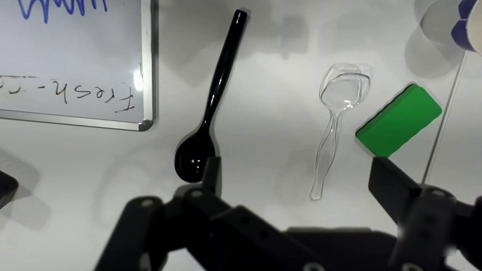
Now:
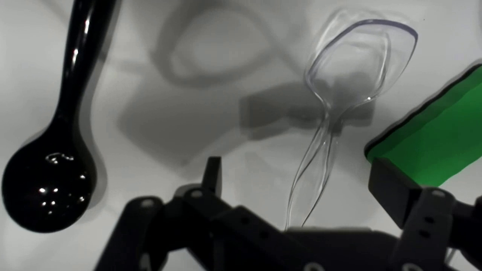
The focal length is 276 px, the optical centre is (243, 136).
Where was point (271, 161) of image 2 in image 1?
[304, 141]
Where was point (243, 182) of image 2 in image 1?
[289, 154]
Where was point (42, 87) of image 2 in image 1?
[195, 110]
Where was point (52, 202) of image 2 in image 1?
[197, 167]
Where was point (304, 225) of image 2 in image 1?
[324, 178]
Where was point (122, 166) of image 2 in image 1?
[227, 148]
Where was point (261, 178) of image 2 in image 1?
[299, 151]
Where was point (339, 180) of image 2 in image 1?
[342, 150]
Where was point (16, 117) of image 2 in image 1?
[181, 125]
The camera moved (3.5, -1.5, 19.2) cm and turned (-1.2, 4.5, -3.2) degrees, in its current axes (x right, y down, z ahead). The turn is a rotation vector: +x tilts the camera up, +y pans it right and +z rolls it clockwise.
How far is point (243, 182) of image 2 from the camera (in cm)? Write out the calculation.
Same point in image 1: (289, 154)
Lens distortion: small
With the camera's turn undone = (289, 154) rotated by (1.2, -4.5, 3.2) degrees = (266, 150)
Shift in y = 150 - 182 = -32 px
Pixels from centre = 150 - 136 = 14 px
Depth = (focal length * move down - pixels from centre * move ahead) / shift = (276 * (-1.5) - 14 * 19.2) / (-32) = (-414 - 268.8) / (-32) = -682.8 / (-32) = 21.3 cm
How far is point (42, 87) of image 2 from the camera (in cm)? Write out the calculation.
Same point in image 1: (195, 110)
Lens distortion: small
With the camera's turn undone = (195, 110) rotated by (1.2, -4.5, 3.2) degrees = (174, 100)
Shift in x = 174 - 42 = 132 px
Pixels from centre = 174 - 243 = -69 px
Depth = (focal length * move right - pixels from centre * move ahead) / shift = (276 * 3.5 - (-69) * 19.2) / 132 = (966 - (-1324.8)) / 132 = 2290.8 / 132 = 17.4 cm
